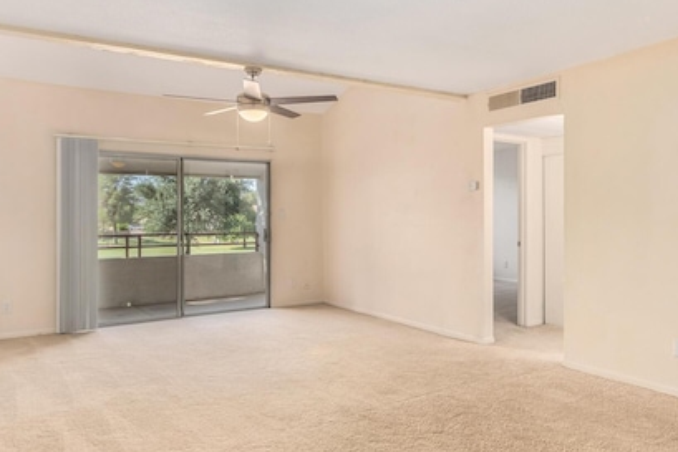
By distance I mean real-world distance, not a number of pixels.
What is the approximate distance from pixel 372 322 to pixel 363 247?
1.09 m

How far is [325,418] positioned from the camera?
138 inches

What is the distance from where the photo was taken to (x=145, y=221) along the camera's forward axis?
23.1 feet

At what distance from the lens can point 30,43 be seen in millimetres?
5400

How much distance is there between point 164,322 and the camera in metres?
6.81

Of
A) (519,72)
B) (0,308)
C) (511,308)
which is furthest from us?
(511,308)

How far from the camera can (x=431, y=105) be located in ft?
19.7

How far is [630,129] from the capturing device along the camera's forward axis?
3998mm

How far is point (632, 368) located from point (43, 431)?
4.10m

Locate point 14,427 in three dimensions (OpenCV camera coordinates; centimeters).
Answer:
(-200, 125, 351)

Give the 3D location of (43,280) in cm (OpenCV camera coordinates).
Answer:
(-328, 60, 626)

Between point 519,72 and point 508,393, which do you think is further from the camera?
point 519,72

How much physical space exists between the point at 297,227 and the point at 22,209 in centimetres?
338

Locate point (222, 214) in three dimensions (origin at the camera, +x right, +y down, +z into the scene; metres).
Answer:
(-1.58, -0.17, 7.54)

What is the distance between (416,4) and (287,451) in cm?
267

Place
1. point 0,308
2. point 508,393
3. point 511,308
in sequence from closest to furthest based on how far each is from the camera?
point 508,393 → point 0,308 → point 511,308

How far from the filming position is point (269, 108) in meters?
4.82

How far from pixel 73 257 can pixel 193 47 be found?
3334mm

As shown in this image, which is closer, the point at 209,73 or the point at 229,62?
the point at 229,62

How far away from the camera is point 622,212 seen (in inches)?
161

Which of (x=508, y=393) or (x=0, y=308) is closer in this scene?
(x=508, y=393)

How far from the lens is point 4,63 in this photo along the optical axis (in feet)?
18.8

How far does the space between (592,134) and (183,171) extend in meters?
5.00
